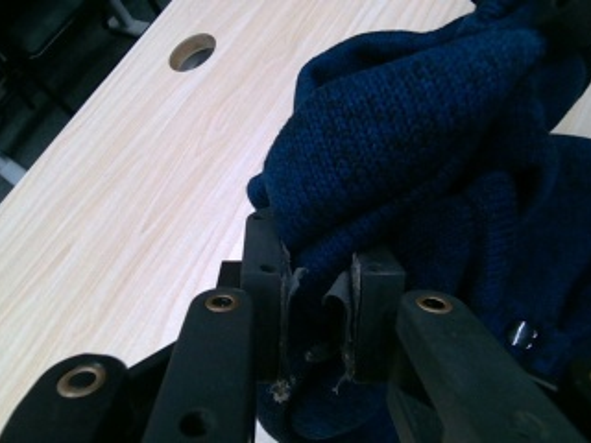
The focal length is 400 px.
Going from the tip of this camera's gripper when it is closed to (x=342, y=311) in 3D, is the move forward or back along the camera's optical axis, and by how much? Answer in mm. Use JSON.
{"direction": "back", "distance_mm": 24}

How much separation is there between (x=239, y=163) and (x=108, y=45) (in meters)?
1.643

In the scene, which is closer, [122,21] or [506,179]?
[506,179]

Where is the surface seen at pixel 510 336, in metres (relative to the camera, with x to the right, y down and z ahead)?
(0.097, 0.052, 0.187)

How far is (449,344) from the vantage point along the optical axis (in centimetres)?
6.2

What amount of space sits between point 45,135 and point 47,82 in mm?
294

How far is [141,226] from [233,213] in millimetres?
76

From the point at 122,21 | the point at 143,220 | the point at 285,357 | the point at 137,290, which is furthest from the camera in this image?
the point at 122,21

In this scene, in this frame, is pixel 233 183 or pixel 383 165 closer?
pixel 383 165

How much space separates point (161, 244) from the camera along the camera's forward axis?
11.11 inches

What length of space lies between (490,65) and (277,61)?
283mm

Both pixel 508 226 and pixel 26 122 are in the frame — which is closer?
pixel 508 226

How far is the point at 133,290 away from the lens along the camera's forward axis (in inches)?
10.63

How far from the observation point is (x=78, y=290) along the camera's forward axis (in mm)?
284

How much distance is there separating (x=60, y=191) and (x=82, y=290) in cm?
11.1

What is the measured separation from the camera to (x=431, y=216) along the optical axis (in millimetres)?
93

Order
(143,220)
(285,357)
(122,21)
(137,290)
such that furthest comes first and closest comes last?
(122,21)
(143,220)
(137,290)
(285,357)

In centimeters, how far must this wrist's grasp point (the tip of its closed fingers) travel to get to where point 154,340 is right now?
17.7

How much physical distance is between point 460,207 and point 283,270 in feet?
0.154

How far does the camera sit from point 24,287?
0.300 m

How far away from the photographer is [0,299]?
0.301 metres

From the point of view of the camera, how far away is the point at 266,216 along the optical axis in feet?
0.359

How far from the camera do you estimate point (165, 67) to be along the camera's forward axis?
38.0 centimetres

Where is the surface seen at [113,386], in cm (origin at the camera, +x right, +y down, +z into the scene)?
(-2.6, 2.3, 5.5)

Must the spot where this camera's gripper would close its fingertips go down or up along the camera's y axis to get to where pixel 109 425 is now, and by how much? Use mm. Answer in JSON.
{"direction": "down", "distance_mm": 20}

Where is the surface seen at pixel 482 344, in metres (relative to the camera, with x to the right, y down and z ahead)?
(0.028, 0.019, 0.062)

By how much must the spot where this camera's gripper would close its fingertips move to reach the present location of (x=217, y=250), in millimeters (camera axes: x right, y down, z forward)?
(-55, 12, 153)
